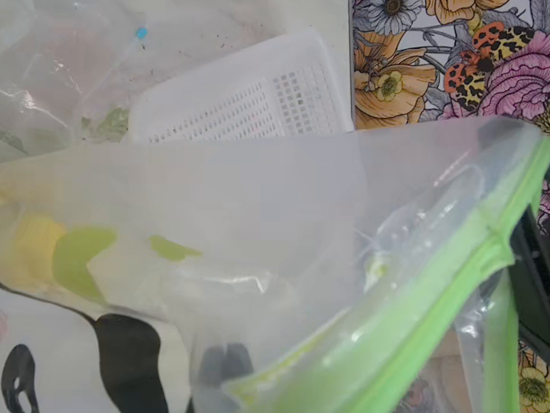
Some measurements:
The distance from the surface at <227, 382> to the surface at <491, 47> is 83 cm.
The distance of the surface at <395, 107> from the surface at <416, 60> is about 10 cm.
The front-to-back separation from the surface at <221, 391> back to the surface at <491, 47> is 66 cm.
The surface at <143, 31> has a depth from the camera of 44 cm.
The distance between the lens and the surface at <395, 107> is 86 cm.
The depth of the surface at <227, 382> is 9 cm.
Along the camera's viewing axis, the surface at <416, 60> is 83 cm out.
